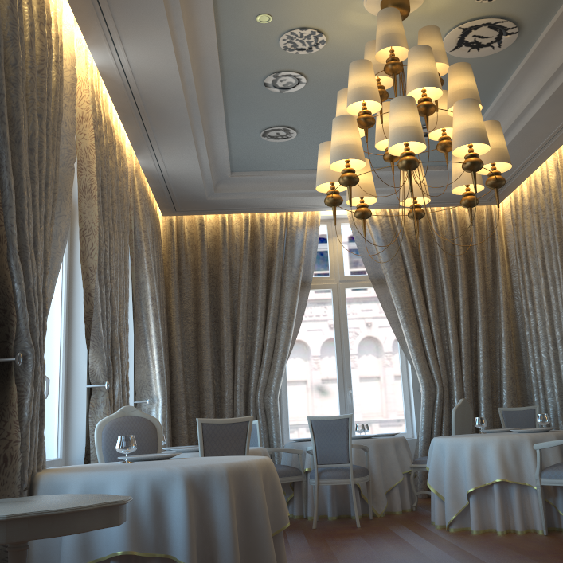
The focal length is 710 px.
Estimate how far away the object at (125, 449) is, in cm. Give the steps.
Edge pixels: (126, 434), (126, 463)
True span: about 17.9 cm
Span in pixels = 463 - 434 = 29 px
Distance = focal length * true span / span in pixels = 710 * 17.9 / 29 = 438.2 cm
